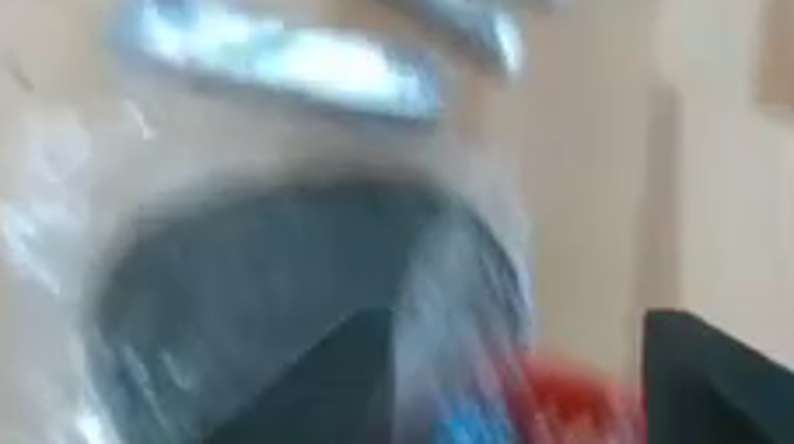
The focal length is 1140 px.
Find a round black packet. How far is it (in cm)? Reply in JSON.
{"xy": [239, 274], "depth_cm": 25.6}
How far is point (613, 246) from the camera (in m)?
0.284
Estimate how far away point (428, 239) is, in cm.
27.0
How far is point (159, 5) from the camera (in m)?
0.287
